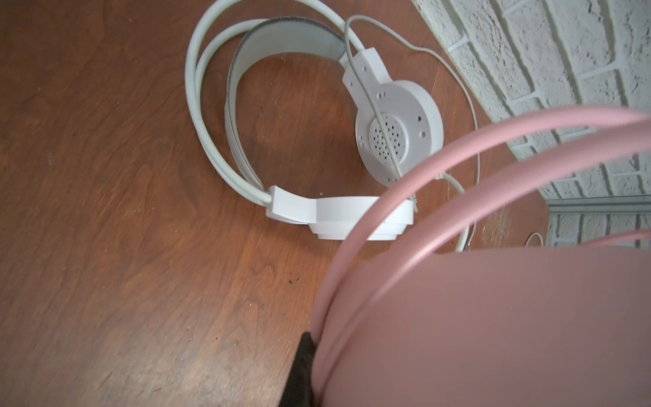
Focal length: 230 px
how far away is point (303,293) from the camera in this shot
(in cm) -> 24.3 cm
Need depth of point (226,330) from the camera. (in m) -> 0.204 m
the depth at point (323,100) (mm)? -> 256 mm
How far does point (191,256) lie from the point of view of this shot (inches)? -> 7.4 in
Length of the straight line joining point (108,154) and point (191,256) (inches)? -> 3.5 in
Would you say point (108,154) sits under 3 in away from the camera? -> No
